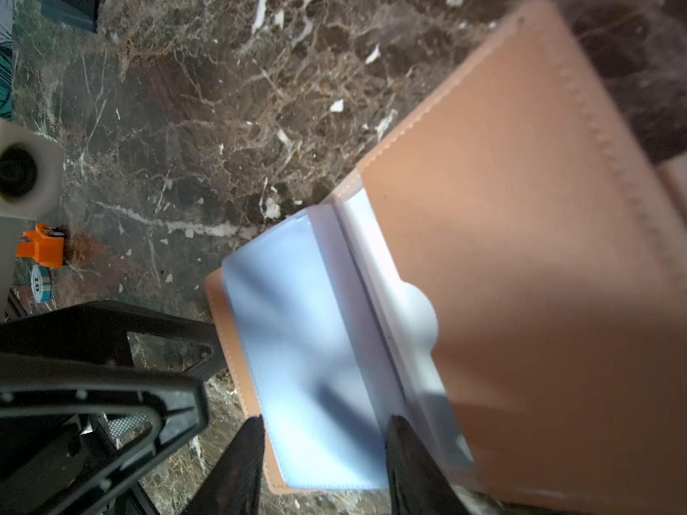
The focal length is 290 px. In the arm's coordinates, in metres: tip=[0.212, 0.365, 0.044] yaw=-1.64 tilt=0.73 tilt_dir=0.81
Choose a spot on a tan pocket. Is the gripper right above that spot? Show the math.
Tan pocket: pixel (538, 267)
Going straight down, the gripper lands at: (338, 416)
Error right in the picture ≈ 0.058 m
Error up in the picture ≈ 0.050 m
Picture right, in the arm's axes = (cos(yaw), sin(yaw)) = (cos(-1.64), sin(-1.64)) = (-0.069, -0.998)
Picture up, in the arm's axes = (-sin(yaw), cos(yaw)) = (0.998, -0.069)
Move = error right · picture right + error up · picture up = 0.058 · (-0.069, -0.998) + 0.050 · (0.998, -0.069) = (0.046, -0.061) m
Target = tip + move = (0.212, 0.365) + (0.046, -0.061) = (0.258, 0.304) m
Length of the move = √(0.046² + (-0.061)²) = 0.076 m
Lined up (within 0.02 m)? 0.076 ≥ 0.02, so no
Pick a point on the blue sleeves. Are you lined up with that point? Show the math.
Blue sleeves: pixel (305, 334)
Going straight down, the gripper lands at: (338, 416)
Error right in the picture ≈ -0.013 m
Error up in the picture ≈ 0.026 m
Picture right, in the arm's axes = (cos(yaw), sin(yaw)) = (cos(-1.64), sin(-1.64)) = (-0.069, -0.998)
Picture up, in the arm's axes = (-sin(yaw), cos(yaw)) = (0.998, -0.069)
Move = error right · picture right + error up · picture up = -0.013 · (-0.069, -0.998) + 0.026 · (0.998, -0.069) = (0.027, 0.011) m
Target = tip + move = (0.212, 0.365) + (0.027, 0.011) = (0.239, 0.376) m
Length of the move = √(0.027² + 0.011²) = 0.029 m
Lined up (within 0.02 m)? 0.029 ≥ 0.02, so no
